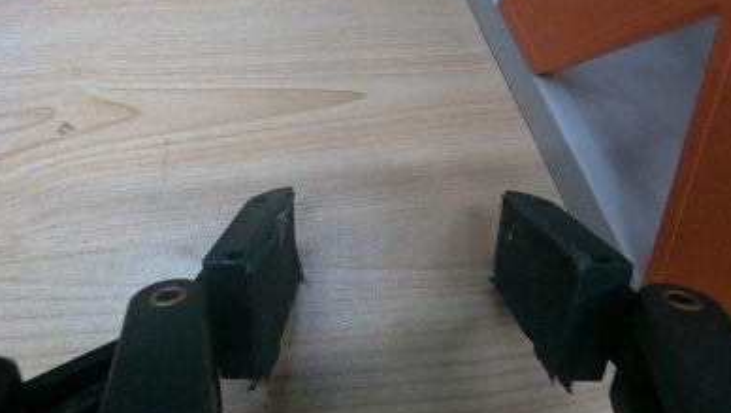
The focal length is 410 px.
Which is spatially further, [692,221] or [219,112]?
[219,112]

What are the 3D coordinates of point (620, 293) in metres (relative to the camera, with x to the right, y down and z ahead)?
(0.042, 0.014, 0.067)

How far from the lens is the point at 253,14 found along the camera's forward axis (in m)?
0.157

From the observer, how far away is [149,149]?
12.3 centimetres

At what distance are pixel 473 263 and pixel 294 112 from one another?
0.074 metres

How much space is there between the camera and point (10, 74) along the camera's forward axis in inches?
5.27

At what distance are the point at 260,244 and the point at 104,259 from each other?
0.060 m

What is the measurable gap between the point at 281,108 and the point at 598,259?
0.337 feet

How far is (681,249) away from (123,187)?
0.463 ft

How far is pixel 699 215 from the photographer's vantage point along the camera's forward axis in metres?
0.083

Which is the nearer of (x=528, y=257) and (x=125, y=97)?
(x=528, y=257)

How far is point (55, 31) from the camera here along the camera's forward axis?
0.145 metres

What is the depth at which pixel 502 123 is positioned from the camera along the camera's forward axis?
13.8 cm

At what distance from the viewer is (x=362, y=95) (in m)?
0.140

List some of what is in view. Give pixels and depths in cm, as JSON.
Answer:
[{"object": "wooden table", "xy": [149, 125], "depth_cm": 12.8}]

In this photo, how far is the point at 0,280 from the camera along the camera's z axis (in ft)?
0.330

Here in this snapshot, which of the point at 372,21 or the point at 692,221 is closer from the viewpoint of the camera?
the point at 692,221

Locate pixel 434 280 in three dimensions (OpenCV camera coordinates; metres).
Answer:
(0.018, 0.020, 0.109)
